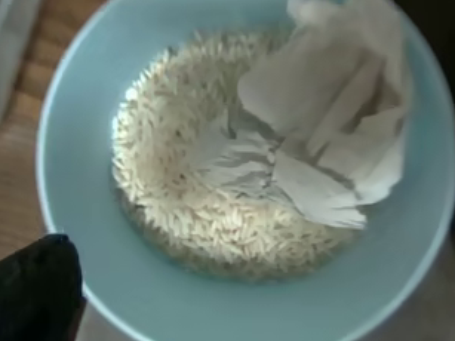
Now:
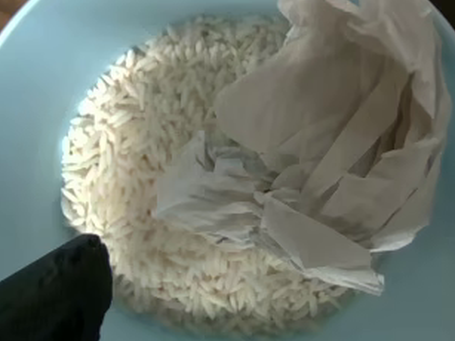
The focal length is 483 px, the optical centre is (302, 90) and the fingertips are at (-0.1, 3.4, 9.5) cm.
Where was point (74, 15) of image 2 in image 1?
[129, 21]
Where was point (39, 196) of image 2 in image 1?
[95, 165]
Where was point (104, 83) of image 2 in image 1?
[145, 76]
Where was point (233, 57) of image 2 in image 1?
[247, 55]
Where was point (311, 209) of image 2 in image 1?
[310, 162]
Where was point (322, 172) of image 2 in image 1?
[318, 134]
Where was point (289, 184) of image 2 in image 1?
[293, 145]
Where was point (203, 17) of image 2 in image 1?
[223, 24]
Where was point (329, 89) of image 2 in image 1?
[322, 74]
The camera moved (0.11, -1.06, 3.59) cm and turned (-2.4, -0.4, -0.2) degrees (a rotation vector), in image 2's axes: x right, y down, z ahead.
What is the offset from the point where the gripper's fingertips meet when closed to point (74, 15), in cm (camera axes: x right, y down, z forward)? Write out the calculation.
Same point in image 1: (129, 21)
Lens distortion: small
Without the rotation = (129, 21) rotated by (2.4, 0.4, 0.2) degrees = (132, 0)
Shift in x = 132 - 74 = 58 px
Pixels from centre = 132 - 302 = -170 px
Depth = (focal length · move right - pixels from centre · move ahead) / shift = (483 · 0.11 - (-170) · 3.59) / 58 = (53.13 - (-610.3)) / 58 = 663.43 / 58 = 11.4 cm
Right of the camera = (x - centre x) · depth / focal length = (74 - 302) · 11.4 / 483 = -5.4 cm
Down from the camera = (y - centre y) · depth / focal length = (15 - 90) · 11.4 / 483 = -1.8 cm
From the fingertips = (right, down, depth) - fingertips = (-5.4, -1.8, 11.4) - (-0.1, 3.4, 9.5) = (-5.3, -5.2, 1.9) cm
Would the fingertips close on that exact spot? no
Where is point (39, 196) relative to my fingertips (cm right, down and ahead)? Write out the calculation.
Same point in image 1: (95, 165)
Lens distortion: small
Without the rotation = (95, 165) rotated by (2.4, 0.4, 0.2) degrees = (100, 144)
Shift in x = 100 - 39 = 61 px
Pixels from centre = 100 - 302 = -202 px
Depth = (focal length · move right - pixels from centre · move ahead) / shift = (483 · 0.11 - (-202) · 3.59) / 61 = (53.13 - (-725.18)) / 61 = 778.31 / 61 = 12.8 cm
Right of the camera = (x - centre x) · depth / focal length = (39 - 302) · 12.8 / 483 = -7.0 cm
Down from the camera = (y - centre y) · depth / focal length = (196 - 90) · 12.8 / 483 = 2.8 cm
From the fingertips = (right, down, depth) - fingertips = (-7.0, 2.8, 12.8) - (-0.1, 3.4, 9.5) = (-6.9, -0.6, 3.3) cm
Would the fingertips close on that exact spot? no
